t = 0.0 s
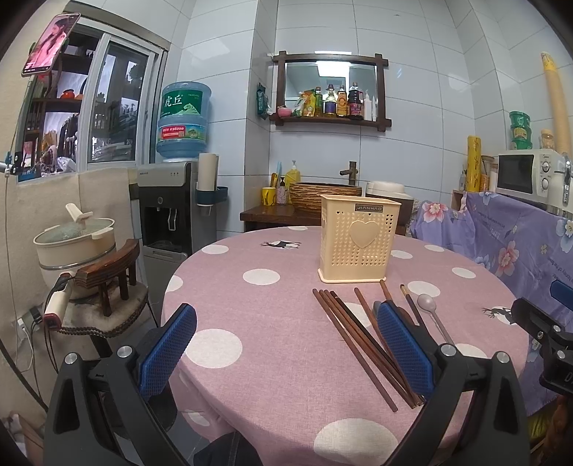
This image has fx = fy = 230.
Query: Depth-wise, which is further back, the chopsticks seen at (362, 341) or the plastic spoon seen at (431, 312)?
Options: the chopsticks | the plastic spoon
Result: the plastic spoon
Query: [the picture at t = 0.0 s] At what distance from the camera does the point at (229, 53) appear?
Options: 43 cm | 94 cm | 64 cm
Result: 94 cm
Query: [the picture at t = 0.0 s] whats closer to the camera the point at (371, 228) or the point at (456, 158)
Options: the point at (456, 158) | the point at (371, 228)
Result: the point at (371, 228)
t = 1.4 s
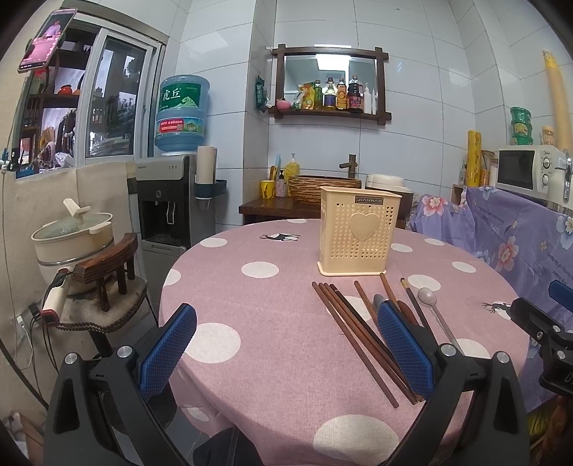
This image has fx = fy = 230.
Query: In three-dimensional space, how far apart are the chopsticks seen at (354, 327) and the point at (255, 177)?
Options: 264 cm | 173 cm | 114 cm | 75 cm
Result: 114 cm
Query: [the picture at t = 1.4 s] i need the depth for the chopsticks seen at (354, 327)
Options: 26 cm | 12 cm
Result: 26 cm
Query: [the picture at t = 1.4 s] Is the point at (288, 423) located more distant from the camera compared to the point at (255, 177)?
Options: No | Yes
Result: No
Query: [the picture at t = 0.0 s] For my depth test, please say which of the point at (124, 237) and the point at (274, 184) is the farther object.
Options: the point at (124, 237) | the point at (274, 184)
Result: the point at (274, 184)
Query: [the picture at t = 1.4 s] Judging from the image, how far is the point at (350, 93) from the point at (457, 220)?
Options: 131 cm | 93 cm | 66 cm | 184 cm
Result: 93 cm
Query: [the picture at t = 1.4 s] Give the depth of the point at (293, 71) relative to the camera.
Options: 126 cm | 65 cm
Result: 126 cm
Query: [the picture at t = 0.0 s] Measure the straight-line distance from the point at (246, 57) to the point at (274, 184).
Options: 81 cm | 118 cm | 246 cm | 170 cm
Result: 81 cm
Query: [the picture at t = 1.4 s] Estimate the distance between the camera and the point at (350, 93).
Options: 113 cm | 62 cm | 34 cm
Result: 113 cm
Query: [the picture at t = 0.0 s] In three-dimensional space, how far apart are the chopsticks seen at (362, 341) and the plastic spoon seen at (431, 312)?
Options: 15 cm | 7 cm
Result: 15 cm
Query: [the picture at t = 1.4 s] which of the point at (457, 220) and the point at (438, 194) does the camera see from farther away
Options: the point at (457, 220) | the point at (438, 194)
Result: the point at (438, 194)
